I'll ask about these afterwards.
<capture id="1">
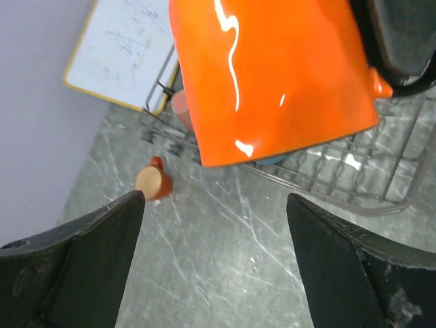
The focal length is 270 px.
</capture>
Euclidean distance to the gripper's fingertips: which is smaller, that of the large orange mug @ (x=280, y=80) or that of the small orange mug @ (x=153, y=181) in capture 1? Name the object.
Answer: The large orange mug
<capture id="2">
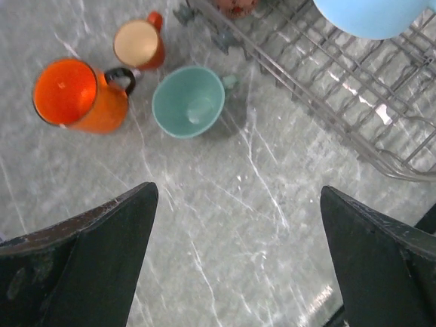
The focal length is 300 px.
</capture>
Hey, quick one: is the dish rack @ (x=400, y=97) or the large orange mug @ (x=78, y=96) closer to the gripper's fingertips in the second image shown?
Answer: The dish rack
